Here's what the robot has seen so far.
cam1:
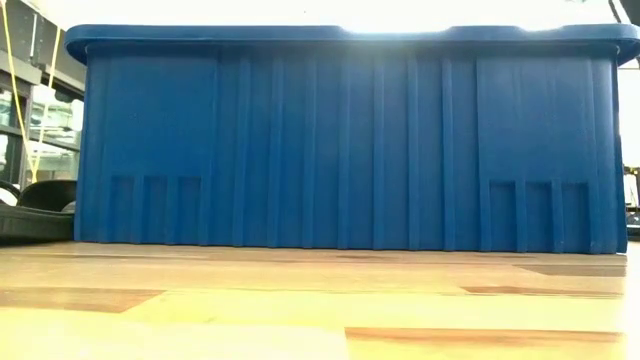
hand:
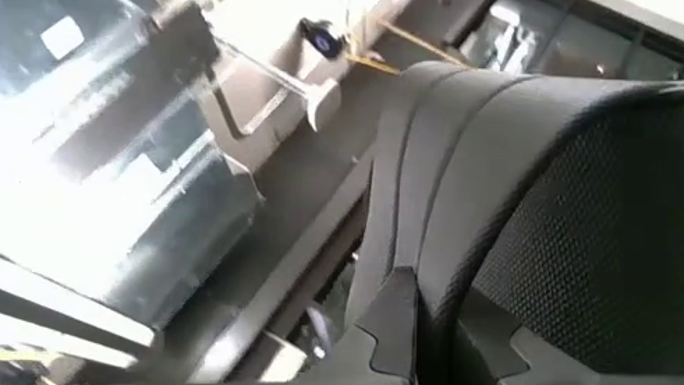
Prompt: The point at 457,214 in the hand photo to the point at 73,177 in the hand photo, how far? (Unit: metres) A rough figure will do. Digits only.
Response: 2.1

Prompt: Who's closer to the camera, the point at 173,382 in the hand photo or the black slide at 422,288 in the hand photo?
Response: black slide at 422,288 in the hand photo

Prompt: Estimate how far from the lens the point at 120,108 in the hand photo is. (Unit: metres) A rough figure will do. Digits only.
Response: 1.9

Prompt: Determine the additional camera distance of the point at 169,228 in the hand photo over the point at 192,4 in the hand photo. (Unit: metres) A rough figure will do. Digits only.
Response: 0.7

